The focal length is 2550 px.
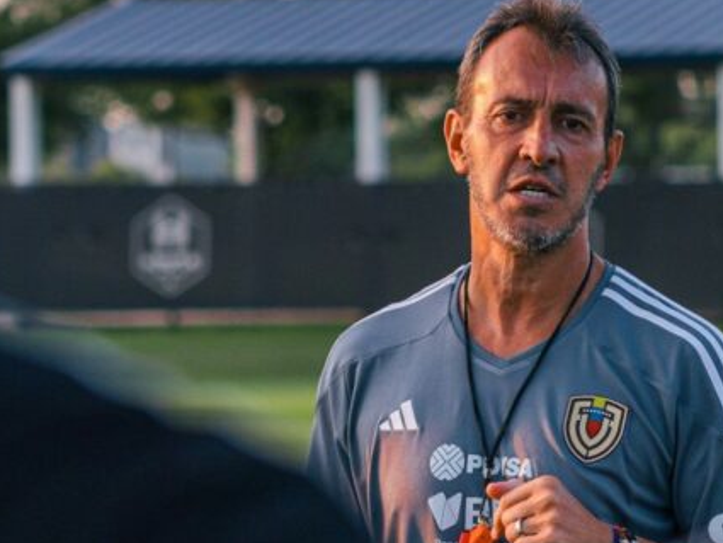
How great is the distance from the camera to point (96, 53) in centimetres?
4103

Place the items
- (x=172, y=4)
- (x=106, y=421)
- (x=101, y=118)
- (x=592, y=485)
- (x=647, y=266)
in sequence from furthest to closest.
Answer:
(x=101, y=118) > (x=172, y=4) > (x=647, y=266) > (x=592, y=485) > (x=106, y=421)

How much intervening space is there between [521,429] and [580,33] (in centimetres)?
103

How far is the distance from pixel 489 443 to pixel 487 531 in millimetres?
354

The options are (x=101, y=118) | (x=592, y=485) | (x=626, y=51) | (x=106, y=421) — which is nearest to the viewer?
(x=106, y=421)

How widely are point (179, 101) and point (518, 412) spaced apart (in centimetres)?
5644

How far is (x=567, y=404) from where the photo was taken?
5.69 meters

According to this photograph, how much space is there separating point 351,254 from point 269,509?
2974 centimetres

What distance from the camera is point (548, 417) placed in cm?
569

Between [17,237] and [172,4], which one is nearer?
[17,237]

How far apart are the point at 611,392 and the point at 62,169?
7364 centimetres

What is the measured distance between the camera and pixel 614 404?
565 centimetres

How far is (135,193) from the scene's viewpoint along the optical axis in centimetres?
3228

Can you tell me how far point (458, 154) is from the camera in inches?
249

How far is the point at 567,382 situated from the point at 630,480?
0.96ft

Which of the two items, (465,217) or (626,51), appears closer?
(465,217)

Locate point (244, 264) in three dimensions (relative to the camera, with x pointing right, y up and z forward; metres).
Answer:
(-1.46, 0.08, 32.00)

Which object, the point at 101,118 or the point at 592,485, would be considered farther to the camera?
the point at 101,118

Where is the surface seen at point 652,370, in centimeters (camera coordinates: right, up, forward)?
(65, -22, 564)

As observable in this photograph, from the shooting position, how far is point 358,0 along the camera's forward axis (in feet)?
138

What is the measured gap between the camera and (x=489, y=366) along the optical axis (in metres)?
5.85

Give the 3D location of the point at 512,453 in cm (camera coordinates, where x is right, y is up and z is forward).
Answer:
(34, -41, 569)

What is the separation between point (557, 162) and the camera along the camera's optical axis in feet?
19.8
